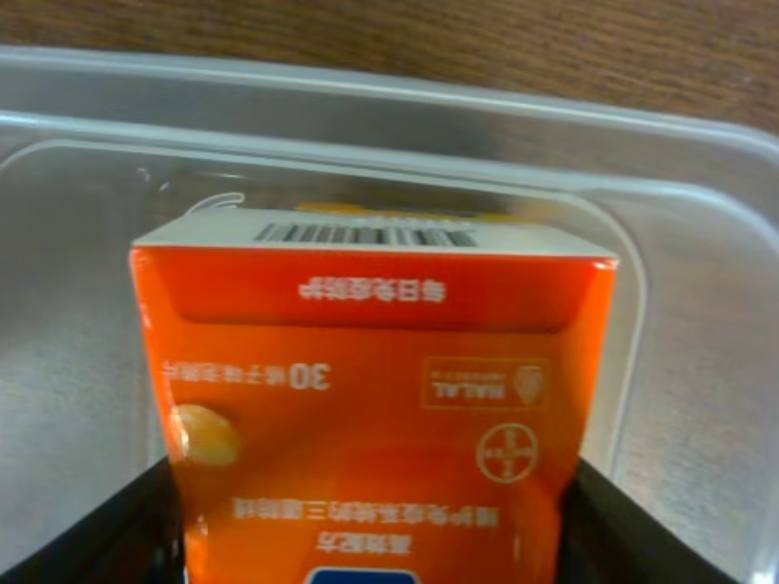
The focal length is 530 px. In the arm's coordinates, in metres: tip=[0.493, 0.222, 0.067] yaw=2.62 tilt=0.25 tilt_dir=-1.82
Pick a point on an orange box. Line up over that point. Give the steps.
Orange box: at (374, 343)
Spot straight below the gripper: (344, 483)
Offset right in the image ≈ 0.005 m
Offset up in the image ≈ 0.031 m
Image right, in the arm's axes = (cos(yaw), sin(yaw)) = (cos(2.62), sin(2.62)) = (-0.867, 0.498)
Image up, in the arm's axes = (-sin(yaw), cos(yaw)) = (-0.498, -0.867)
Move = offset right × image right + offset up × image up = 0.005 × (-0.867, 0.498) + 0.031 × (-0.498, -0.867) = (-0.020, -0.024) m
Target = tip + move = (0.493, 0.222) + (-0.020, -0.024) = (0.473, 0.198) m
Length of the move = √((-0.020)² + (-0.024)²) = 0.031 m
Lined up to begin with (within 0.02 m)? 0.031 ≥ 0.02, so no
